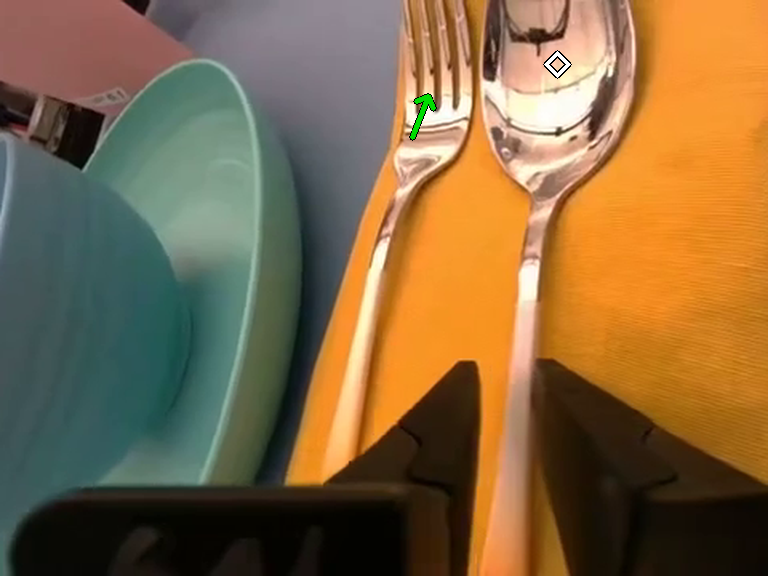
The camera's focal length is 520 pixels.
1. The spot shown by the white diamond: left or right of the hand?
right
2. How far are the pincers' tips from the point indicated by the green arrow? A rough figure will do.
4 inches
